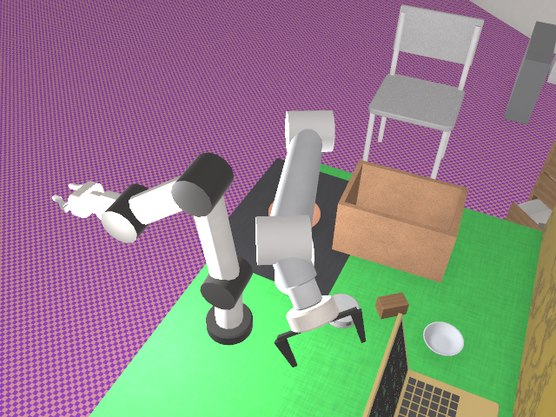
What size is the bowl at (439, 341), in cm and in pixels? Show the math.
Actual size: about 8.0 cm
Edge pixels: (431, 350), (454, 327)
Size in pixels = sqrt((454 - 431)^2 + (350 - 327)^2) = 33 px
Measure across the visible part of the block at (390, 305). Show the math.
Actual size: about 7.8 cm
Edge pixels: (376, 308), (408, 302)
Size in pixels = sqrt((408 - 376)^2 + (308 - 302)^2) = 33 px
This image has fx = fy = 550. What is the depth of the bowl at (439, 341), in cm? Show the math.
Distance from the camera = focal length * actual size / size in pixels = 550 * 8.0 / 33 = 133.3 cm
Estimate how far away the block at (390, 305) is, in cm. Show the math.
Distance from the camera = focal length * actual size / size in pixels = 550 * 7.8 / 33 = 130.0 cm
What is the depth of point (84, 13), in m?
4.643
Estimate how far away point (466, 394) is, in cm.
118.5
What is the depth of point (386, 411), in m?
1.075
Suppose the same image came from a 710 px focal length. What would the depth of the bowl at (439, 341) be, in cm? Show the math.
Distance from the camera = focal length * actual size / size in pixels = 710 * 8.0 / 33 = 172.1 cm
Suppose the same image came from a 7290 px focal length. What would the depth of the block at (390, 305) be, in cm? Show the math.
Distance from the camera = focal length * actual size / size in pixels = 7290 * 7.8 / 33 = 1723.1 cm
